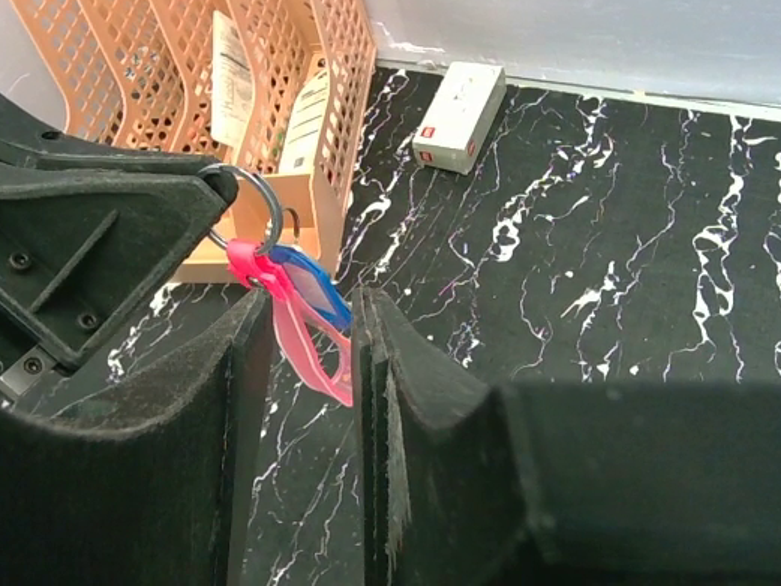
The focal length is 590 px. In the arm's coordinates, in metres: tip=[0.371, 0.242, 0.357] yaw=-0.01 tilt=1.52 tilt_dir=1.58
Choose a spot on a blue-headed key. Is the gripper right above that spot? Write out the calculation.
Blue-headed key: at (315, 285)
Going straight down, the gripper lands at: (485, 525)
Error right in the image ≈ -0.009 m
Error up in the image ≈ 0.021 m
Image right, in the arm's axes = (cos(yaw), sin(yaw)) = (cos(-0.01), sin(-0.01)) = (1.000, -0.010)
Image up, in the arm's axes = (-sin(yaw), cos(yaw)) = (0.010, 1.000)
Move = error right * image right + error up * image up = -0.009 * (1.000, -0.010) + 0.021 * (0.010, 1.000) = (-0.009, 0.021) m
Target = tip + move = (0.371, 0.242) + (-0.009, 0.021) = (0.362, 0.263) m
Distance to move = sqrt((-0.009)^2 + 0.021^2) = 0.023 m
Lined up (within 0.02 m)? 0.023 >= 0.02, so no
